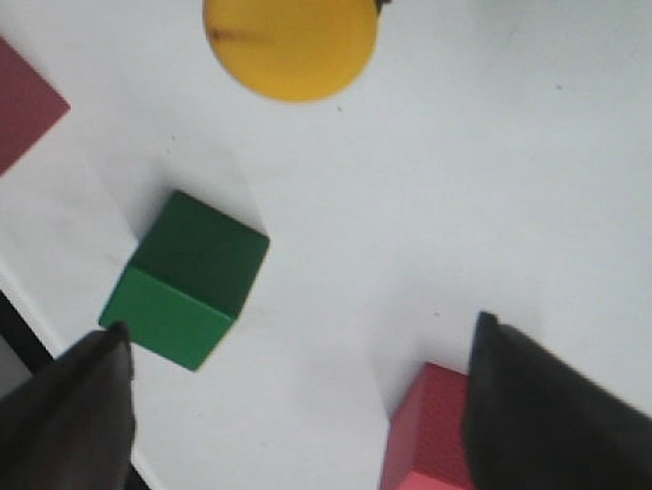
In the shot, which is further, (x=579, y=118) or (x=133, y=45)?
(x=133, y=45)

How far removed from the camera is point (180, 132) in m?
0.248

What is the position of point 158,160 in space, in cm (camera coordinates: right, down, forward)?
(-6.9, -3.5, 26.2)

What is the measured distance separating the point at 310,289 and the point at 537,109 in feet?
0.423

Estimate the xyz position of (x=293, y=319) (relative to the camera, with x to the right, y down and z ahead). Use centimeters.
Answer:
(-1.6, 3.6, 31.0)

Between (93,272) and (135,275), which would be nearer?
(135,275)

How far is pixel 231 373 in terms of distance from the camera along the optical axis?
354 millimetres

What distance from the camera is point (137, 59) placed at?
0.230m

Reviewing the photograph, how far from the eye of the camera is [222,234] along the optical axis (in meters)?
0.260

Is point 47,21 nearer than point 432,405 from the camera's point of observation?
Yes

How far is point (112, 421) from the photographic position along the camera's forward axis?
10.4cm

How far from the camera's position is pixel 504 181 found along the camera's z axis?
0.229 m

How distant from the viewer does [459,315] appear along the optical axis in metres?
0.281

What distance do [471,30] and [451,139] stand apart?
40 millimetres

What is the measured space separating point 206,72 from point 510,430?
171 millimetres

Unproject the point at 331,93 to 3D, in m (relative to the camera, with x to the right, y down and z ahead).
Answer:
(0.001, -0.032, 0.138)

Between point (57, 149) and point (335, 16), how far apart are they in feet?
0.619

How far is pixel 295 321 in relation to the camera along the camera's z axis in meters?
0.309

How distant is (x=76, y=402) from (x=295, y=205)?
0.575ft

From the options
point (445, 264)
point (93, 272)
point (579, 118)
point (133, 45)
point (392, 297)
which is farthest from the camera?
point (93, 272)

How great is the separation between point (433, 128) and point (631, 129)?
60 millimetres

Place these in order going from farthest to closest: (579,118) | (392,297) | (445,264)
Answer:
(392,297)
(445,264)
(579,118)

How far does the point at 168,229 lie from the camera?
252 mm
